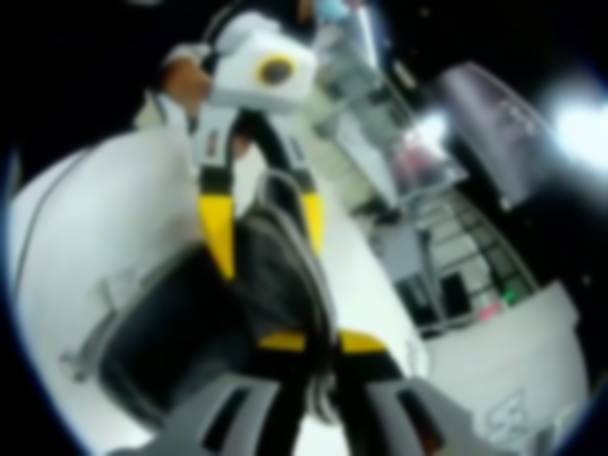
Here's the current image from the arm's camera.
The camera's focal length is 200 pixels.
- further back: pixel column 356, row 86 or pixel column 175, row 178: pixel column 356, row 86
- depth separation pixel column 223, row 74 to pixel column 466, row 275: 284.3cm
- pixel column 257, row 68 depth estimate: 9.9cm
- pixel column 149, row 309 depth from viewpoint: 11.8cm
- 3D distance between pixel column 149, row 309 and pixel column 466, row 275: 412.6cm
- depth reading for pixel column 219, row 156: 11.7cm
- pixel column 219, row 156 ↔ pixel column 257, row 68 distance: 6.9cm
